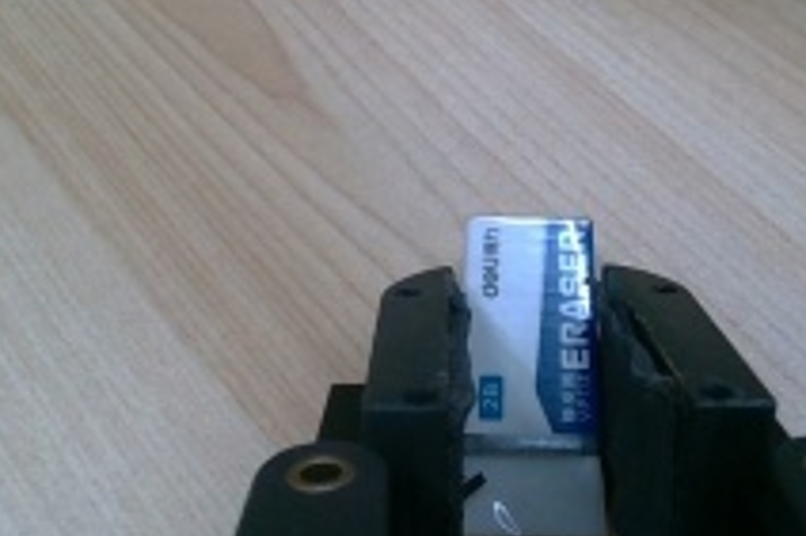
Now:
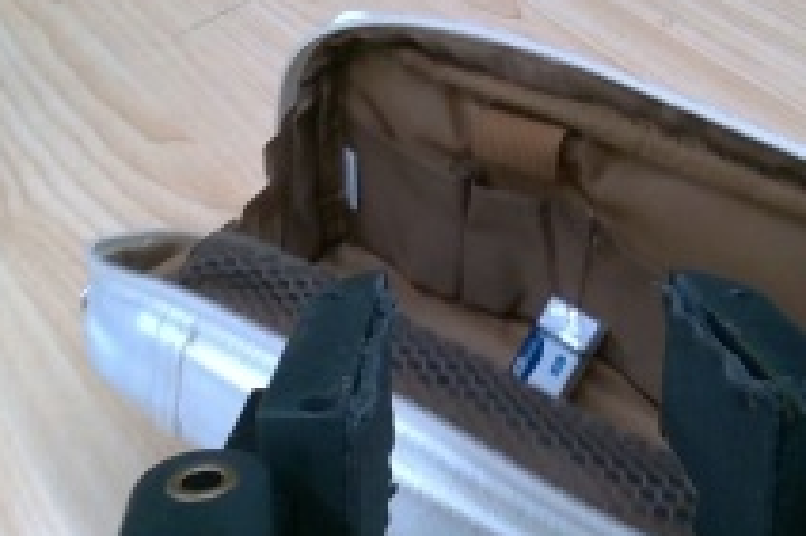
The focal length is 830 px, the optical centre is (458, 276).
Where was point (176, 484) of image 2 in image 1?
on the gripper
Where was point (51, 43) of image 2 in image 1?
out of view
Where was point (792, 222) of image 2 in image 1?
out of view
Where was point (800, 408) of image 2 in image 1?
on the gripper
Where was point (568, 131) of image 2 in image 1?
out of view
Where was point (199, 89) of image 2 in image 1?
out of view
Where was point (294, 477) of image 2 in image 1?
on the gripper
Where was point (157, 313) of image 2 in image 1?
out of view
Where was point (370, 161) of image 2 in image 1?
out of view
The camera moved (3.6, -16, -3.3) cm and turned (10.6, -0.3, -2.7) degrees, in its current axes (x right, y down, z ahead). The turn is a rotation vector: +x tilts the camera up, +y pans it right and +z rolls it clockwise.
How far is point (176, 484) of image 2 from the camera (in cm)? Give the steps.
In image 1: it moves with the camera, so can't triangulate
Estimated depth ≈ 6.8 cm
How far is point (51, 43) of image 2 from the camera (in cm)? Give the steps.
In image 1: out of view, so can't triangulate
Estimated depth ≈ 37.8 cm
